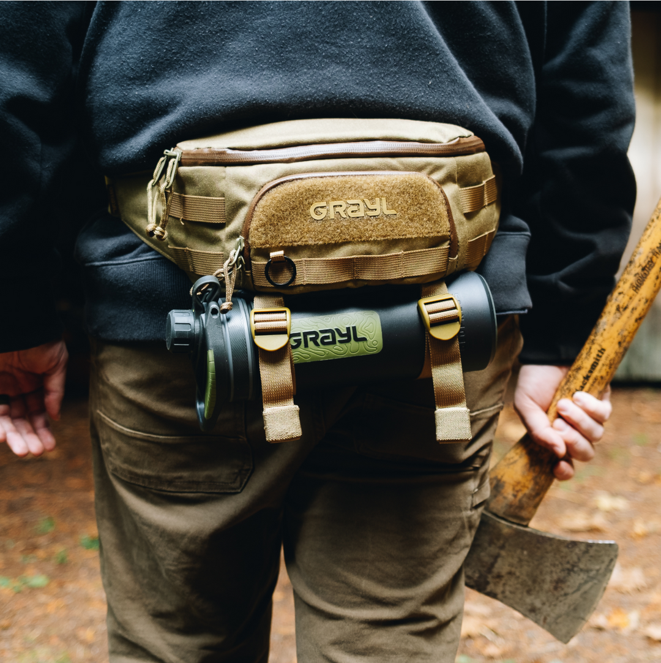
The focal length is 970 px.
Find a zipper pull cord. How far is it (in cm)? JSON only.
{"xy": [161, 193], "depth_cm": 77.2}
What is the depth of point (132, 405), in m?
0.880
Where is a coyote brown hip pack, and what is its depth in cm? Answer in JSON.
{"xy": [322, 222], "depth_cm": 75.1}
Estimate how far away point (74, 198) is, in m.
0.979
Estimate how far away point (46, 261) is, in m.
0.887
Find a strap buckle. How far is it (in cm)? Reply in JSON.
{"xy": [441, 315], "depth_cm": 77.3}
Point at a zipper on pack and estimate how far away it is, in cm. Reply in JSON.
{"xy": [331, 152], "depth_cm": 75.1}
